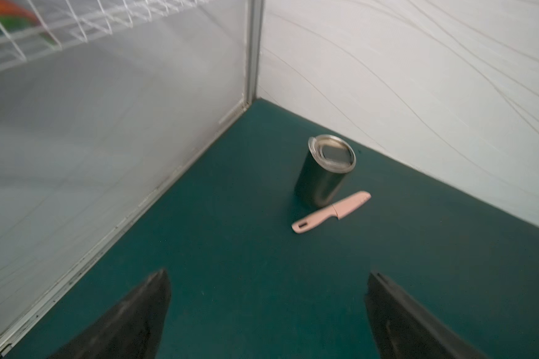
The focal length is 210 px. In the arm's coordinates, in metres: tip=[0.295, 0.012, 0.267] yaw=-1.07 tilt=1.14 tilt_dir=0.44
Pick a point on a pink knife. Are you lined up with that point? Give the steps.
Pink knife: at (338, 210)
Where the gripper would land if lowered straight down: (245, 325)
Gap right in the image ≈ 0.174 m
Gap up in the image ≈ 0.179 m
Image right, in the arm's axes = (cos(yaw), sin(yaw)) = (cos(-1.07), sin(-1.07)) = (0.480, -0.877)
Image up, in the arm's axes = (-sin(yaw), cos(yaw)) = (0.877, 0.480)
Move = gap right * image right + gap up * image up = 0.174 * (0.480, -0.877) + 0.179 * (0.877, 0.480) = (0.241, -0.067) m
New position = tip + move = (0.295, 0.012) + (0.241, -0.067) = (0.536, -0.055) m
Distance to move = sqrt(0.241^2 + (-0.067)^2) = 0.250 m
Lined up (within 0.02 m)? 0.250 >= 0.02, so no
